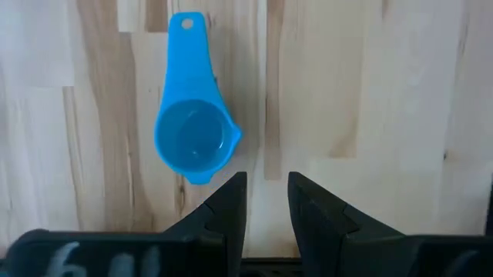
Question: Could you tell me how far to the left or right the teal measuring cup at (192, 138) is from the fingers? Tell me briefly.
Answer: For the teal measuring cup: 6.0cm to the left.

Question: How deep is the teal measuring cup relative to the fingertips, in the gripper's pointing direction? Tell me briefly.
Answer: Close to 11.5cm.

